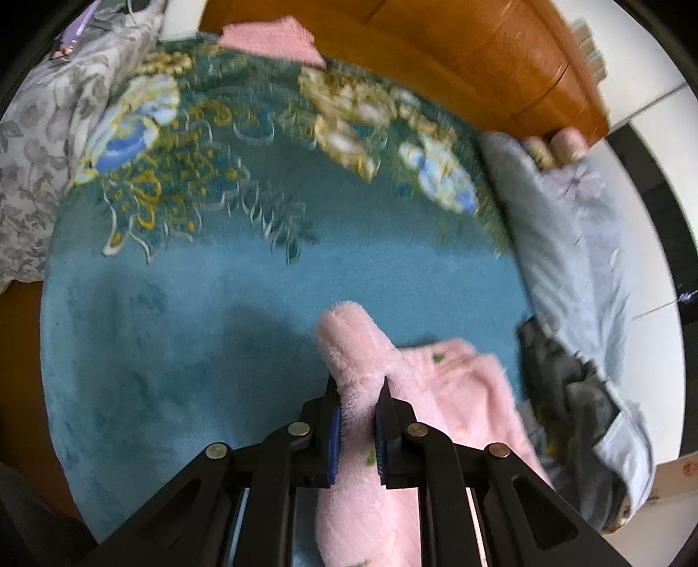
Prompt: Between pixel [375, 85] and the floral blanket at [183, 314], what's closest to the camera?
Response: The floral blanket at [183, 314]

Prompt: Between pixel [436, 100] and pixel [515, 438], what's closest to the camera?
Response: Pixel [515, 438]

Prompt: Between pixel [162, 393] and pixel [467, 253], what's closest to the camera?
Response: Pixel [162, 393]

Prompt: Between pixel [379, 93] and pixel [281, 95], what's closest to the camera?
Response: Pixel [281, 95]

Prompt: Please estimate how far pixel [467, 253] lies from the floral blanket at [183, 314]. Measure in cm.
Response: Approx. 38.3 centimeters

